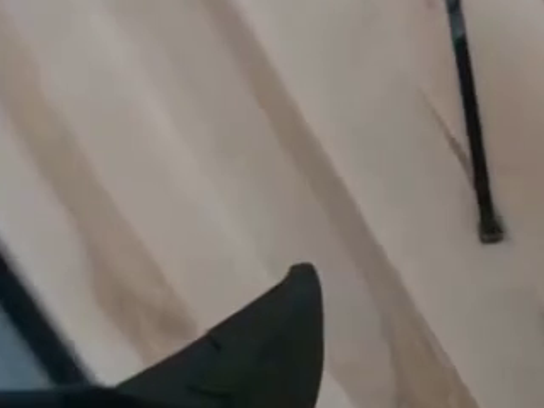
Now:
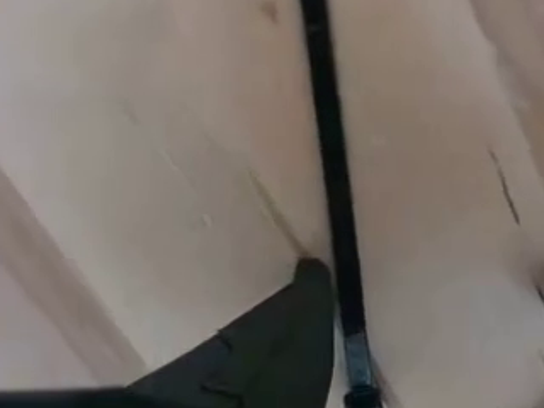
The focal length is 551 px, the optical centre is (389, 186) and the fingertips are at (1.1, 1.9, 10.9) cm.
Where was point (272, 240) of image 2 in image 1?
[440, 140]
